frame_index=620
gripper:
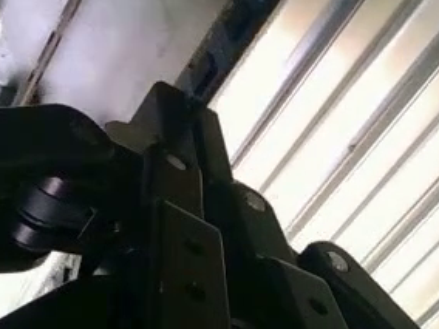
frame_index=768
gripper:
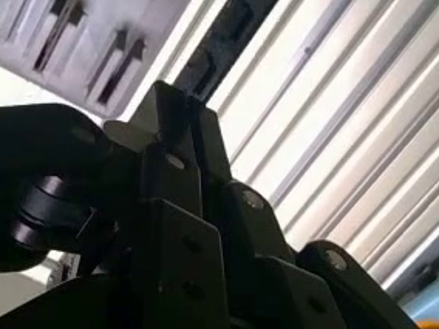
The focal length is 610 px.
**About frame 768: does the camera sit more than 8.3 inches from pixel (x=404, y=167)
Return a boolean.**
True

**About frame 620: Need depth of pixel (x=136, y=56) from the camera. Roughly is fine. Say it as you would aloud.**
Eight inches.

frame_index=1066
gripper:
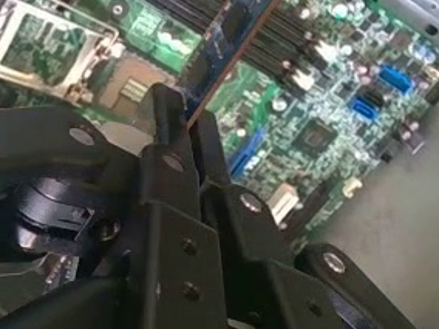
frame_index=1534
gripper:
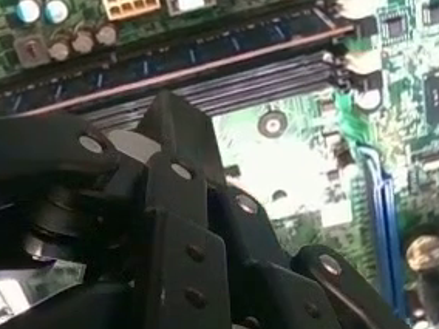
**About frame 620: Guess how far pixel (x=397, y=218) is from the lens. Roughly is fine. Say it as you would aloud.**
Ten inches.

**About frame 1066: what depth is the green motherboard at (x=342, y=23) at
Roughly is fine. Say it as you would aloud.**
Fourteen inches.

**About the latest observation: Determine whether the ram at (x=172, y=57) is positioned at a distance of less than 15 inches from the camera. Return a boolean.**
True

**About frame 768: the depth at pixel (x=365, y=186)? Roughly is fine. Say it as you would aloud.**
Fifteen inches.

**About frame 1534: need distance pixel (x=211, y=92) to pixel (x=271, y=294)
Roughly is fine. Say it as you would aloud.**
Six inches.

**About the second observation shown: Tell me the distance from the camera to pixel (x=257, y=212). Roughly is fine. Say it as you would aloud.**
Five inches.

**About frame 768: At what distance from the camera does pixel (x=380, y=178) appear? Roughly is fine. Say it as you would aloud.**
Fifteen inches.

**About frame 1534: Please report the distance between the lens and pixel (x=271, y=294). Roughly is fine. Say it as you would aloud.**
Four inches.

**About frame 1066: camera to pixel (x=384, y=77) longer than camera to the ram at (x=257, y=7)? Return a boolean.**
True

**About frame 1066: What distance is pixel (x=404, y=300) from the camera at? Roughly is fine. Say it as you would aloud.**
Thirteen inches.

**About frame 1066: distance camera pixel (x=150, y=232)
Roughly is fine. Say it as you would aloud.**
Four inches.

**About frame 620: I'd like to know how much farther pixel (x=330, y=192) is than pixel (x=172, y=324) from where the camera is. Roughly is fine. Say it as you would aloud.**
Seven inches.

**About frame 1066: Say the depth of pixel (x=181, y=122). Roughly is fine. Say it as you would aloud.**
Six inches.

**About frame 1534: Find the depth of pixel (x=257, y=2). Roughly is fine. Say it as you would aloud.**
Nine inches.

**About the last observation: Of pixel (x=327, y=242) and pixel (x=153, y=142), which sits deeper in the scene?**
Pixel (x=327, y=242).

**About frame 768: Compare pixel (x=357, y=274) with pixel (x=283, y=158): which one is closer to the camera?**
Pixel (x=357, y=274).

